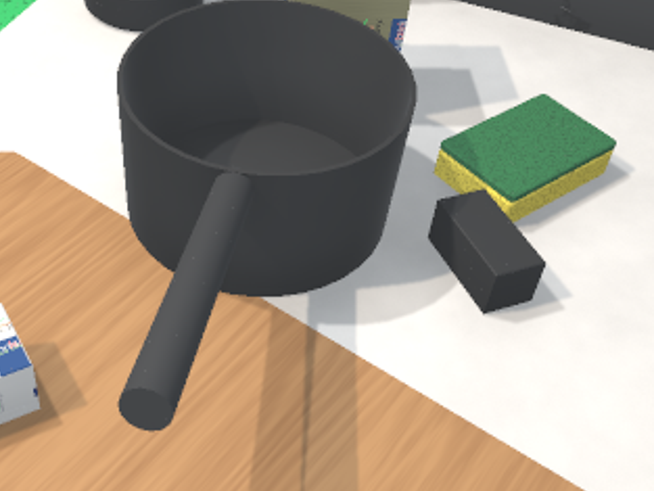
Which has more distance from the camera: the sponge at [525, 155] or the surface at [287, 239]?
The sponge at [525, 155].
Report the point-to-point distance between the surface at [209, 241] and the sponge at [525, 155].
271 mm.
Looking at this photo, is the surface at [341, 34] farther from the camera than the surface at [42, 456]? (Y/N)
Y.
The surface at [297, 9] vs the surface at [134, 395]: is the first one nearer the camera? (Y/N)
N.
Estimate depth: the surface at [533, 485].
491 mm.
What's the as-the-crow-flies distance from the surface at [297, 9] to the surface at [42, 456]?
316 mm.
